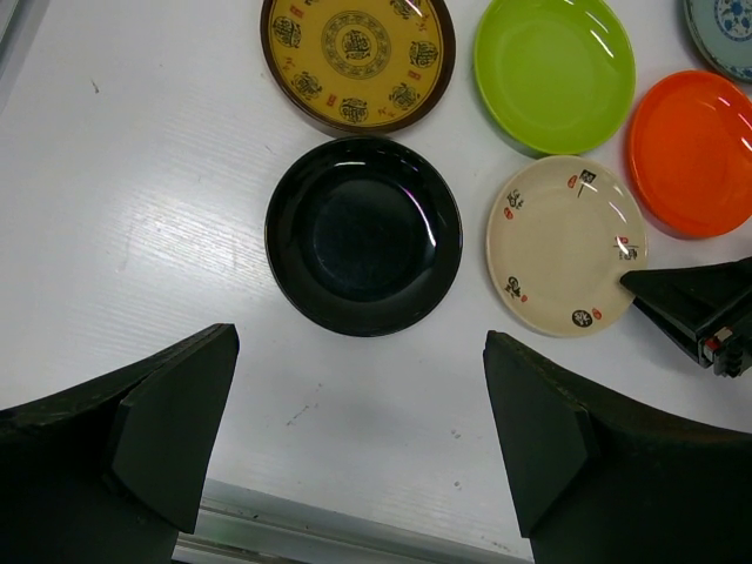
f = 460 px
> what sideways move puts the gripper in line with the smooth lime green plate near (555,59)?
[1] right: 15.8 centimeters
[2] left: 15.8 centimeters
[1]
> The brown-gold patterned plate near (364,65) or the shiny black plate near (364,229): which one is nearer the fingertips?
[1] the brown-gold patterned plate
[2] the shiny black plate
[2]
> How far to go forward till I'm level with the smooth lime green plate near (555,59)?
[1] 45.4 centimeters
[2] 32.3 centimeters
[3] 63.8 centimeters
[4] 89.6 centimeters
[2]
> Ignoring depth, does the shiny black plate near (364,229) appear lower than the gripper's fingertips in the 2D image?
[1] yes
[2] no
[2]
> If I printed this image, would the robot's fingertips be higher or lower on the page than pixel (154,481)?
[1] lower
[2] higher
[2]
